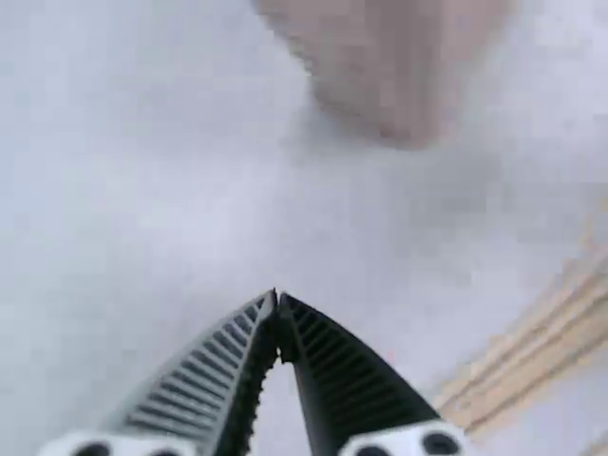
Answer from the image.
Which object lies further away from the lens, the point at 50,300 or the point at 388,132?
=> The point at 50,300 is more distant.
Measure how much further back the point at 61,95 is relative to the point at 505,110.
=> That's about 4.7 centimeters.
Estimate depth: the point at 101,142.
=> Close to 23.3 centimeters.
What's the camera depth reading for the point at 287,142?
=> Somewhere near 21.1 centimeters.
